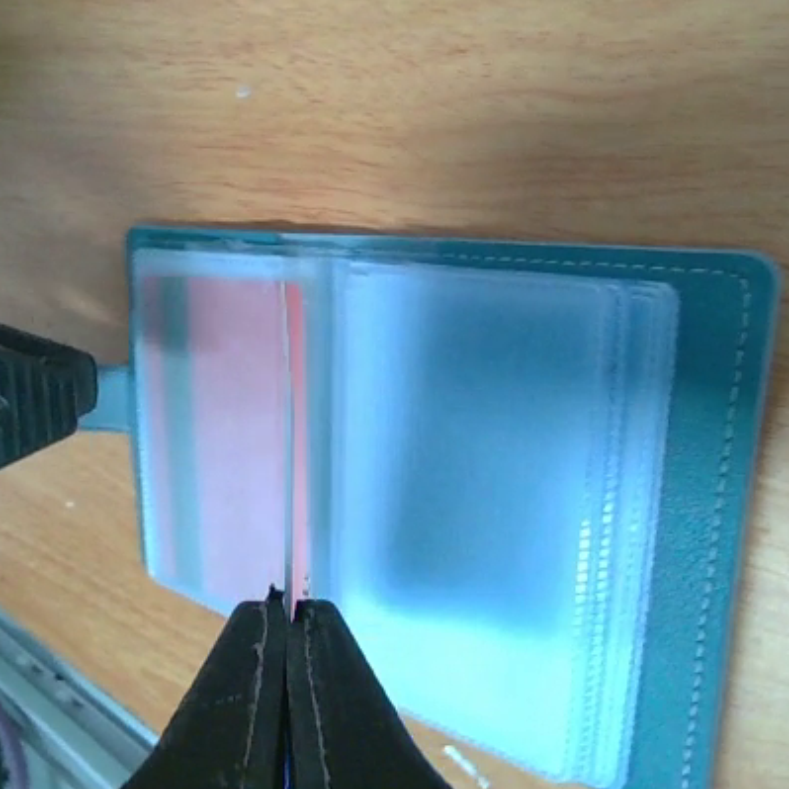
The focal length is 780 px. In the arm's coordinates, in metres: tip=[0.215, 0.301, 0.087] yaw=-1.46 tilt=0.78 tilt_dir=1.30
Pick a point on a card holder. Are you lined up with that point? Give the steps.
Card holder: at (451, 439)
Where the gripper would land if lowered straight down: (528, 501)
Offset right in the picture ≈ -0.016 m
Offset up in the picture ≈ 0.009 m
Picture right, in the arm's axes = (cos(yaw), sin(yaw)) = (cos(-1.46), sin(-1.46)) = (0.111, -0.994)
Picture up, in the arm's axes = (-sin(yaw), cos(yaw)) = (0.994, 0.111)
Move = offset right * picture right + offset up * picture up = -0.016 * (0.111, -0.994) + 0.009 * (0.994, 0.111) = (0.007, 0.017) m
Goal = tip + move = (0.215, 0.301) + (0.007, 0.017) = (0.222, 0.318) m
Length of the move = sqrt(0.007^2 + 0.017^2) = 0.018 m
Lined up (within 0.02 m)? 0.018 < 0.02, so yes
